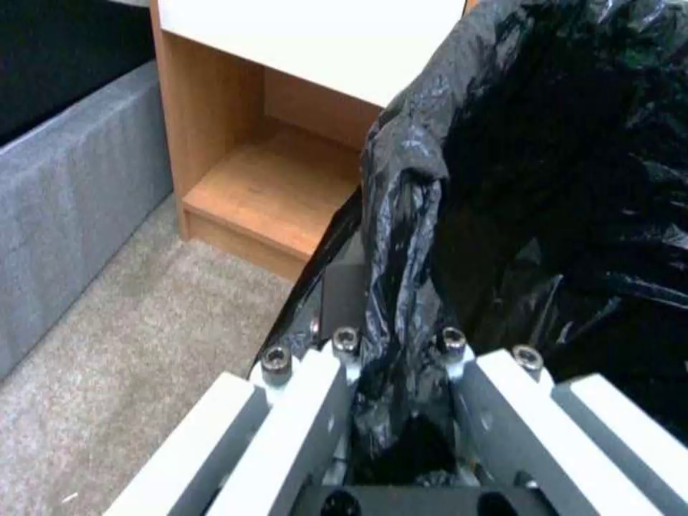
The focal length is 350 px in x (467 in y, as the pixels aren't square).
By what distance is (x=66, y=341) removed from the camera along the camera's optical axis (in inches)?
18.80

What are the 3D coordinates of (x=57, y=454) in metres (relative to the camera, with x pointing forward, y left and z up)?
(0.399, 0.328, -0.171)

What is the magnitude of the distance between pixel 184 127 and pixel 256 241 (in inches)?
6.84

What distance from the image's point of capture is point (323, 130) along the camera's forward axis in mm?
790

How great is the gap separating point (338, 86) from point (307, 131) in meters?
0.39

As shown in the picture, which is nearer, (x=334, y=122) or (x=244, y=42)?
(x=244, y=42)

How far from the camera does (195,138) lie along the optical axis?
1.891 ft

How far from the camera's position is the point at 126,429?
42.6 centimetres

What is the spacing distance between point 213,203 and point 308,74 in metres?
0.27

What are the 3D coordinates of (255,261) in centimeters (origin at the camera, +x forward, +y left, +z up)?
(61.5, 15.3, -0.7)

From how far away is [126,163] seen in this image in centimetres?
55.4

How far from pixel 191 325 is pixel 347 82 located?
348 mm

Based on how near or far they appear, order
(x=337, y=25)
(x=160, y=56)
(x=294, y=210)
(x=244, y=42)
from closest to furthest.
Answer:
(x=337, y=25) < (x=244, y=42) < (x=160, y=56) < (x=294, y=210)

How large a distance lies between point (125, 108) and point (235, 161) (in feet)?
0.63

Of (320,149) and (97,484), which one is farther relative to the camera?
(320,149)

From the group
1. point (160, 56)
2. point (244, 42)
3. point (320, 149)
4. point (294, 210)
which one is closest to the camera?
point (244, 42)

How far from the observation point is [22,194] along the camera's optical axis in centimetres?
40.2

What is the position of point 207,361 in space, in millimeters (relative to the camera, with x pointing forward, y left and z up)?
(497, 193, -113)

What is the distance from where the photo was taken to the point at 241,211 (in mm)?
595

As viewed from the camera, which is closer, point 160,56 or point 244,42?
point 244,42

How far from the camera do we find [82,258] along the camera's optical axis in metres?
0.50

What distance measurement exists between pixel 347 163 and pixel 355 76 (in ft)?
1.12

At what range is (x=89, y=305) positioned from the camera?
0.52 meters
